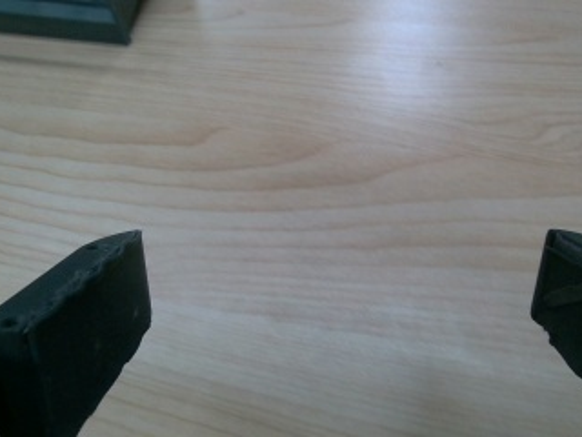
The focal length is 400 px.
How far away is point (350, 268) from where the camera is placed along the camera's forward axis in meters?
0.15

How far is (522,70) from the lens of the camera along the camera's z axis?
0.652 feet

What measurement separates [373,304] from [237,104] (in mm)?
118

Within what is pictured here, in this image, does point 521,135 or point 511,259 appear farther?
point 521,135

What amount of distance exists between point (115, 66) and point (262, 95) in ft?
0.28

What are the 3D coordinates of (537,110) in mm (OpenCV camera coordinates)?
(118, -52, 184)

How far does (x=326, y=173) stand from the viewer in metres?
0.17

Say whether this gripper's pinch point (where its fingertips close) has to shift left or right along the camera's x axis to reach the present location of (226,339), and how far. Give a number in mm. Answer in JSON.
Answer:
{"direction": "left", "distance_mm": 35}

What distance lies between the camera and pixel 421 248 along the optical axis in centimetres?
14.9

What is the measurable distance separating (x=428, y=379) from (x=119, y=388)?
0.10m

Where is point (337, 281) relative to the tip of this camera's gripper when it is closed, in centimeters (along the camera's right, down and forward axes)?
(0.4, 1.7, 3.3)

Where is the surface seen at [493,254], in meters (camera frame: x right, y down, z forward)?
(0.077, 0.013, 0.146)

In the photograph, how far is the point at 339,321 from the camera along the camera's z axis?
13.7 cm

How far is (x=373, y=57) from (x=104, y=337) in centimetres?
19.2

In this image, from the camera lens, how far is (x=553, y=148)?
17.1 centimetres

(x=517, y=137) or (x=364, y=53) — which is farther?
(x=364, y=53)

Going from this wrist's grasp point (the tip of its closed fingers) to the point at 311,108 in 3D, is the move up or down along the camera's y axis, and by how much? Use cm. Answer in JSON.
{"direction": "up", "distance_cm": 6.0}

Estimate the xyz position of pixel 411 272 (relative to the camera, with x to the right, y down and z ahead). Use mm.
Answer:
(45, 20, 145)

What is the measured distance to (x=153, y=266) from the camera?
15.2 centimetres

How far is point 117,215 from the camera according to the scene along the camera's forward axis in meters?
0.17

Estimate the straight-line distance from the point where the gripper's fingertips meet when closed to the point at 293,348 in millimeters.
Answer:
45

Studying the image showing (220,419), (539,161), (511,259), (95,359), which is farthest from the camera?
(539,161)

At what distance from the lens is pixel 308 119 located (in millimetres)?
189

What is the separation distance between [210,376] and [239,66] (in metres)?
0.16

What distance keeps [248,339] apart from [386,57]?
162 mm

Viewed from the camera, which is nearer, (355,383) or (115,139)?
(355,383)

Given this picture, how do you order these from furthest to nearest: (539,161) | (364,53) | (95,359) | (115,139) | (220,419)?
(364,53) > (115,139) > (539,161) > (220,419) > (95,359)
